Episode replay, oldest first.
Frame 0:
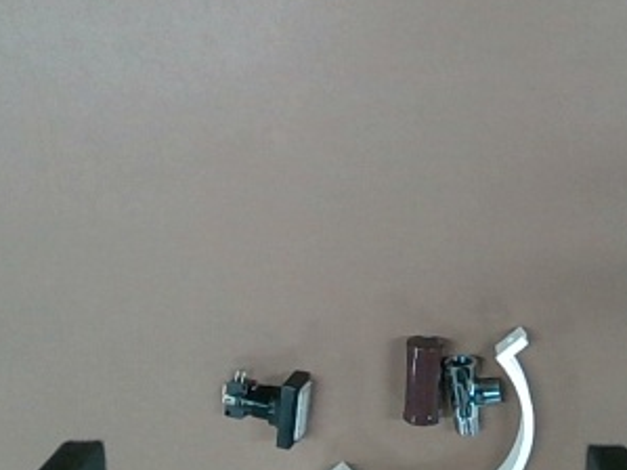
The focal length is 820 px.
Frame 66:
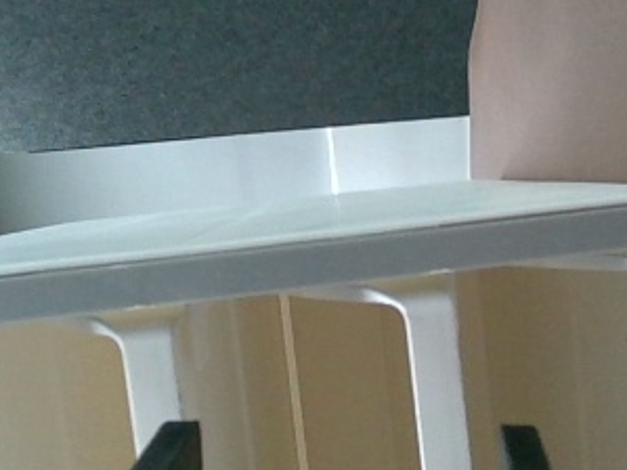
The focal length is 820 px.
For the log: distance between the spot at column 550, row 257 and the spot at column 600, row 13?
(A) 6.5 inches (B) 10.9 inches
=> (A) 6.5 inches
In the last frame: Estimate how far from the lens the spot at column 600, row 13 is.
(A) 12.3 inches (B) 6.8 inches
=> (A) 12.3 inches
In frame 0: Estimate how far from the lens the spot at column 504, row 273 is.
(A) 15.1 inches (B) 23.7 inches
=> (B) 23.7 inches
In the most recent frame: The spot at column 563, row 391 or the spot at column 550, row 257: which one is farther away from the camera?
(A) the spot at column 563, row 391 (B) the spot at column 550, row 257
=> (A) the spot at column 563, row 391
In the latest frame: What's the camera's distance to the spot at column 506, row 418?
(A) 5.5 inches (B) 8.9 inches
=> (B) 8.9 inches
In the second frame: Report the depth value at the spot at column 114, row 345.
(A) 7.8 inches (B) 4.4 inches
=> (A) 7.8 inches
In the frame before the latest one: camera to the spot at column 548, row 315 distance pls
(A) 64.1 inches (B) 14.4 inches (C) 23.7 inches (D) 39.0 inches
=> (C) 23.7 inches
